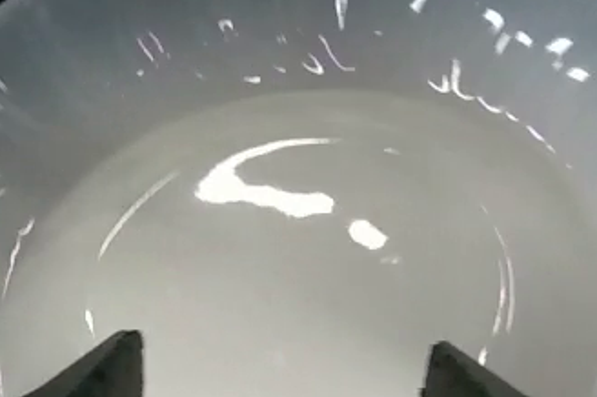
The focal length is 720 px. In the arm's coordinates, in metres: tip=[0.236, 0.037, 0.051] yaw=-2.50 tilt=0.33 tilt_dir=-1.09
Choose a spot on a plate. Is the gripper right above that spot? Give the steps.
Plate: pixel (301, 218)
Spot straight below the gripper: (274, 264)
Gap right in the image: about 0.007 m
Gap up in the image: about 0.012 m
Image right, in the arm's axes = (cos(yaw), sin(yaw)) = (cos(-2.50), sin(-2.50)) = (-0.801, -0.598)
Image up, in the arm's axes = (-sin(yaw), cos(yaw)) = (0.598, -0.801)
Move = gap right * image right + gap up * image up = 0.007 * (-0.801, -0.598) + 0.012 * (0.598, -0.801) = (0.002, -0.014) m
Goal = tip + move = (0.236, 0.037) + (0.002, -0.014) = (0.238, 0.023) m
Distance to move = sqrt(0.002^2 + (-0.014)^2) = 0.014 m
Lined up (within 0.02 m)? 0.014 < 0.02, so yes
